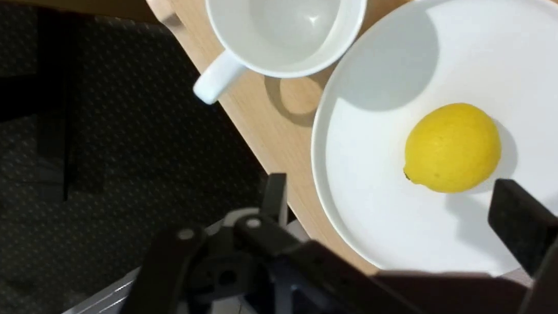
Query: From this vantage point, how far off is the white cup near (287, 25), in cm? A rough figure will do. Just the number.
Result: 30
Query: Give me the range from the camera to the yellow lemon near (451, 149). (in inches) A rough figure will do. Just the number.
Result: 11
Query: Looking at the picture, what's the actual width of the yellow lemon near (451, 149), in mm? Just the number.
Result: 70
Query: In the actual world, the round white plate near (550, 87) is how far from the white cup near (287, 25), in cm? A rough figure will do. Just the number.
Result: 23
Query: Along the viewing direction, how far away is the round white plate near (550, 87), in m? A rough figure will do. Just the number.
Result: 0.32
